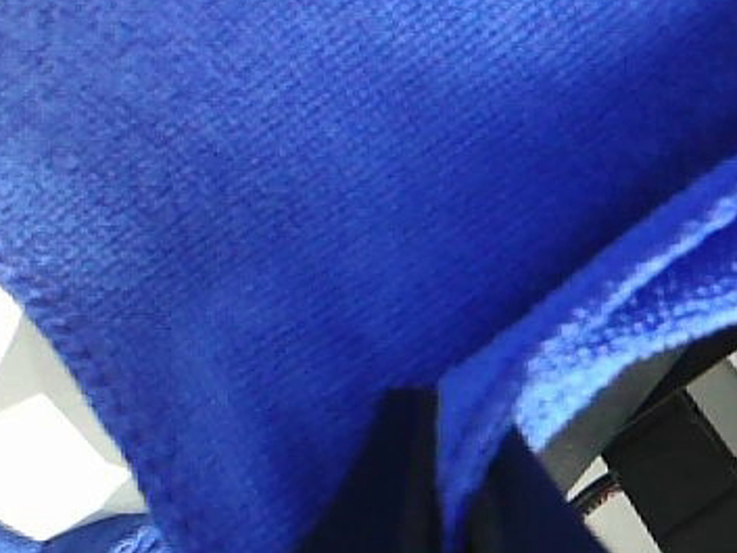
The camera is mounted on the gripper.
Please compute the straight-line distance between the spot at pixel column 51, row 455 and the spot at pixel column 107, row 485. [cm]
4.5 centimeters
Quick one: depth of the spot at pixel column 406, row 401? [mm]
113 millimeters
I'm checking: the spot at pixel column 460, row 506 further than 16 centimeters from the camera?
No
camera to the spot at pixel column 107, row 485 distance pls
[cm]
77.0 centimeters
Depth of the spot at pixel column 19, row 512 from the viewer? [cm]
76.8 centimeters
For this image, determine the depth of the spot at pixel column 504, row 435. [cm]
10.4 centimeters
